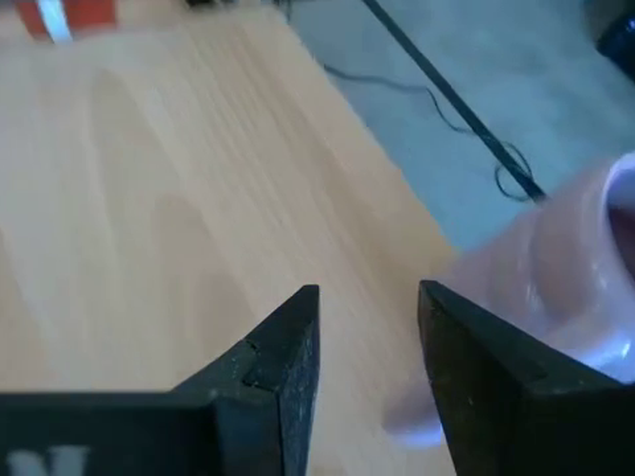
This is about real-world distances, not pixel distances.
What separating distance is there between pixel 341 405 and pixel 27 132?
0.192 metres

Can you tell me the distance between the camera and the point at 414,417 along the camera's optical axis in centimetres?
17.4

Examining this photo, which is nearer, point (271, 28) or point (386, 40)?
point (271, 28)

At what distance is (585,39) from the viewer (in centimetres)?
220.0

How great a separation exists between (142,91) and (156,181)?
0.190 ft

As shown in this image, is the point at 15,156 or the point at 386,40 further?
the point at 386,40

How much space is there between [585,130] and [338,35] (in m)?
1.155

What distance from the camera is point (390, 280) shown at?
0.692 ft

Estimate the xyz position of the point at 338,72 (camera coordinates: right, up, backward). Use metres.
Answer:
(0.081, 0.642, -1.647)

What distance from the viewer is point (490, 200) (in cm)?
154.0

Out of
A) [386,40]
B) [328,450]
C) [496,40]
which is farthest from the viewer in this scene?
[496,40]

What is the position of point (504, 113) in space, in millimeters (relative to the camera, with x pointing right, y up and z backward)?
(785, 524, -1771)

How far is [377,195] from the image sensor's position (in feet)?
0.767

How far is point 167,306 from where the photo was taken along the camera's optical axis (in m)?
0.182

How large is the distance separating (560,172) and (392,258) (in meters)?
1.765

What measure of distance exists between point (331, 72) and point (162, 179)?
1.559m

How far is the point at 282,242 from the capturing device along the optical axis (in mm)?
207

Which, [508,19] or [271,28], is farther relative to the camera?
[508,19]

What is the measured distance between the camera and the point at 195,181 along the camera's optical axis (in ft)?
0.697

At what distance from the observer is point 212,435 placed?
3.8 cm

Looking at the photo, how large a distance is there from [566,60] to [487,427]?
8.190ft

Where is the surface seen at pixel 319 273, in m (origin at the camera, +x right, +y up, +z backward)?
(0.001, -0.017, -0.204)

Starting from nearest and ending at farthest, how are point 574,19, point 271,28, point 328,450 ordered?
1. point 328,450
2. point 271,28
3. point 574,19
